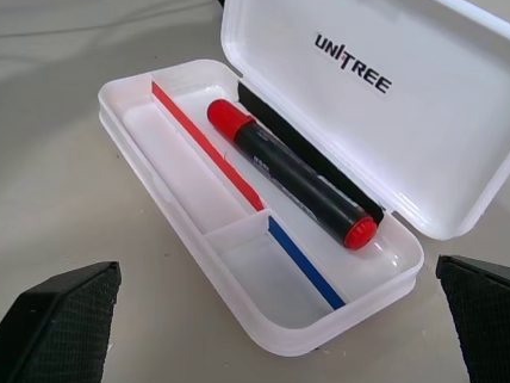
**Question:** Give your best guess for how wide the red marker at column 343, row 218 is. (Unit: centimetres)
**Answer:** 2.0 centimetres

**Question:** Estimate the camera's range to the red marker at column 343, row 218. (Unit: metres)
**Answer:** 0.238 metres

